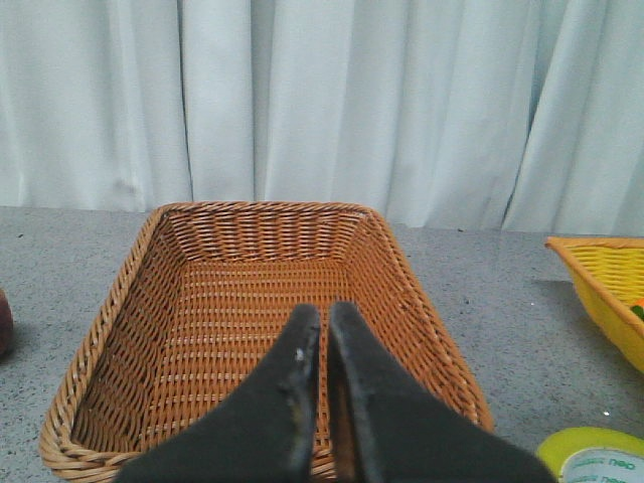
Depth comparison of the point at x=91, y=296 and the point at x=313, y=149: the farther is the point at x=313, y=149.
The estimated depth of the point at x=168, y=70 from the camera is 58 centimetres.
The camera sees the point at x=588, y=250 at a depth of 52 centimetres.
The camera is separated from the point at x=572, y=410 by 39 centimetres.
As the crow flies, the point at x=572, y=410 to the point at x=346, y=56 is 42 centimetres.
